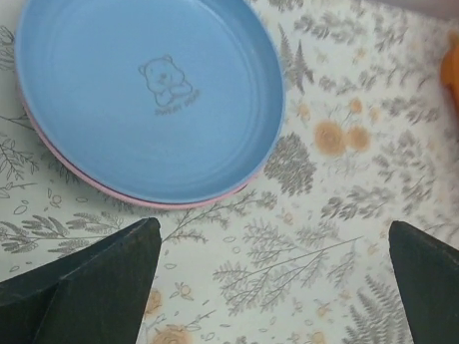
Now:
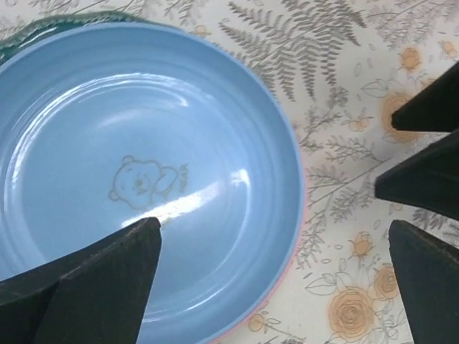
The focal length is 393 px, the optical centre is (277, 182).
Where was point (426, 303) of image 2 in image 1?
on the gripper
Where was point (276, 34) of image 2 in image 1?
[389, 304]
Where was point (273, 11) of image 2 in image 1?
[390, 286]
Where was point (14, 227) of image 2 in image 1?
out of view
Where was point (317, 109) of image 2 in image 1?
out of view
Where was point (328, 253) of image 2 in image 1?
out of view
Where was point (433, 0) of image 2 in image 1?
out of view
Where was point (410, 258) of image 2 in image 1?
on the gripper
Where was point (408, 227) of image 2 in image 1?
on the gripper
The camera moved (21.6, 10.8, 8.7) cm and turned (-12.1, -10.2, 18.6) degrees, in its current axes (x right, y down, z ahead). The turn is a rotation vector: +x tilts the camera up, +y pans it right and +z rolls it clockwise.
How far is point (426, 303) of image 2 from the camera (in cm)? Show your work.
Match in image 1: it moves with the camera, so can't triangulate
Estimated depth: about 11.4 cm
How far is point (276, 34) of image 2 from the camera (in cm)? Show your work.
Match in image 1: (389, 304)
Lens distortion: small
Without the rotation = (389, 304) rotated by (12.1, 10.2, -18.6) degrees = (485, 170)
Disparity in x = 485 - 276 = 209 px
Pixels from centre = 485 - 277 = 208 px
Depth = (focal length * move right - pixels from centre * move ahead) / disparity = (393 * 21.6 - 208 * 8.7) / 209 = (8488.8 - 1809.6) / 209 = 6679.2 / 209 = 32.0 cm
